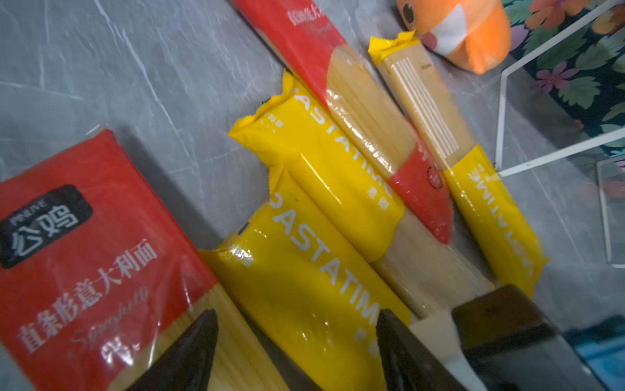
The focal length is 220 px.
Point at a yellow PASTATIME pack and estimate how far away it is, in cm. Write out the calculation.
Position in the image: (291, 135)
Endpoints: (261, 106), (395, 228)
Apparent span = √((395 − 261)² + (228 − 106)²) = 181 px
Physical span ≈ 14.3 cm
Distance from the camera = focal length × physical span ÷ apparent span = 220 × 14.3 ÷ 181 = 17.4 cm
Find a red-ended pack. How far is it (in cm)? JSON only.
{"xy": [107, 281], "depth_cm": 10.6}
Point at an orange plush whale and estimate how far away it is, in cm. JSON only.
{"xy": [463, 29], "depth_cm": 26.3}
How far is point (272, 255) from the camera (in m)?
0.14
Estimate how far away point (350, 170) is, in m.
0.18
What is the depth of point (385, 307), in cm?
16.6
